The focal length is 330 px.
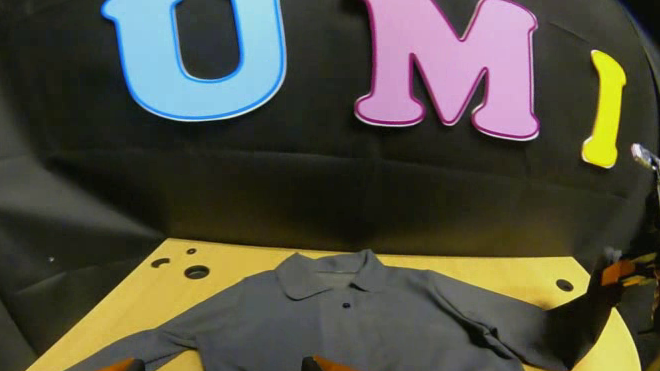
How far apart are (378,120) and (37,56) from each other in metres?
0.705

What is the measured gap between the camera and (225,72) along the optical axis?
48.2 cm

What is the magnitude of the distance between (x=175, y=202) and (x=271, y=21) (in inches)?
18.15

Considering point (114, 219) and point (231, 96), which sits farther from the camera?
point (114, 219)

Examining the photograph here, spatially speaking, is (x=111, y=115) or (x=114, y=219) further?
(x=114, y=219)

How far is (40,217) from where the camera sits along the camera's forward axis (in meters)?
0.526

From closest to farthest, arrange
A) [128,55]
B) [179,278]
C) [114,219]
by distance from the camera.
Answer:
[128,55]
[179,278]
[114,219]

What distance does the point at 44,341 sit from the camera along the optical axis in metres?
0.484

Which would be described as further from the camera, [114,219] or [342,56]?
[114,219]

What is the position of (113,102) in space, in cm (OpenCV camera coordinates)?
(-39.4, -19.8, 49.2)

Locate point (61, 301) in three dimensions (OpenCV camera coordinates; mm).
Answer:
(-675, 340, 557)

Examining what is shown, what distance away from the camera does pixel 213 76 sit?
0.483m

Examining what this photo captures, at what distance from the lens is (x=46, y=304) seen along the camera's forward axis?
518 mm

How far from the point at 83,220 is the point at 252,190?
445 millimetres

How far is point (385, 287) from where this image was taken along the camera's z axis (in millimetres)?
547

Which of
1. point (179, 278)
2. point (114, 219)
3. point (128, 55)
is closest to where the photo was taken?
point (128, 55)

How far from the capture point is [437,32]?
1.494ft

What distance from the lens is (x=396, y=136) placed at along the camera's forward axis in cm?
53.4

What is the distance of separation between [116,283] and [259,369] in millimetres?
587

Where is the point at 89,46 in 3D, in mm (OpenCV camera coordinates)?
(-419, -330, 432)

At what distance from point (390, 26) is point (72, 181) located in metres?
0.763

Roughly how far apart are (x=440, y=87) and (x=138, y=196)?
0.655 meters

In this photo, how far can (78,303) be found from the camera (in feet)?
1.960
